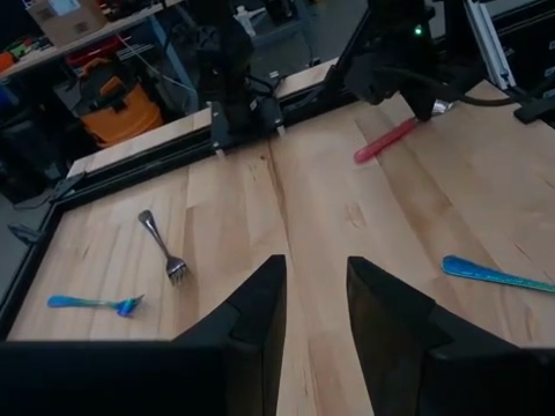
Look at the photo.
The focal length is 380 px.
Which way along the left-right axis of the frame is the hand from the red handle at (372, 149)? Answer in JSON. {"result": "left"}
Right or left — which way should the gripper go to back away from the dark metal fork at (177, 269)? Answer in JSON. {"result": "right"}
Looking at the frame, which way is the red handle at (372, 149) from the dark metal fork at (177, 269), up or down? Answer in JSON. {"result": "up"}
